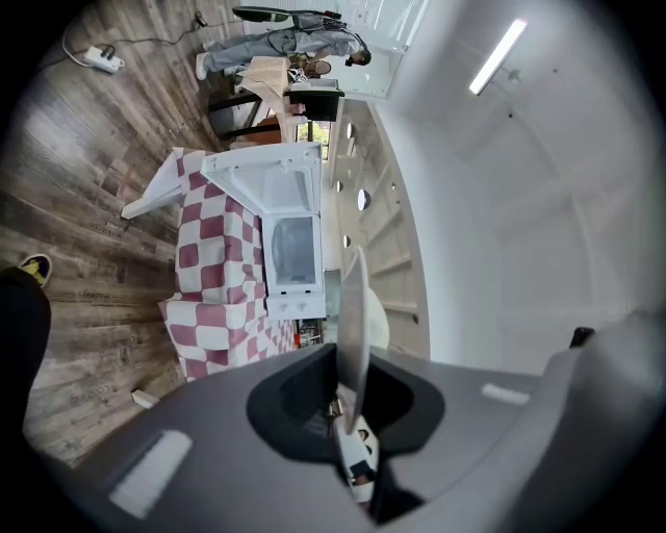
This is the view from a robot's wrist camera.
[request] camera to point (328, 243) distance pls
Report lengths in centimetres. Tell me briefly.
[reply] Depth: 614 centimetres.
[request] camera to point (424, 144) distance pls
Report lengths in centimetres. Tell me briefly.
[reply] Depth: 209 centimetres.
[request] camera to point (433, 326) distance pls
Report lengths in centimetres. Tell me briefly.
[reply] Depth: 157 centimetres.
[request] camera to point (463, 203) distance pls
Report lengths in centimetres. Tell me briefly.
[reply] Depth: 195 centimetres.
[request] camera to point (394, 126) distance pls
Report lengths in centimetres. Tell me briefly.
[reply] Depth: 209 centimetres.
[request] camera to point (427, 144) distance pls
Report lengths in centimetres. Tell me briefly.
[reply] Depth: 210 centimetres.
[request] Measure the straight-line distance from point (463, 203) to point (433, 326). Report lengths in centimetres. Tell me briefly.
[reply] Straight line: 192 centimetres.
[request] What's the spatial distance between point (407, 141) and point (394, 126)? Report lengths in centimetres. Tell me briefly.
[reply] 39 centimetres or so.
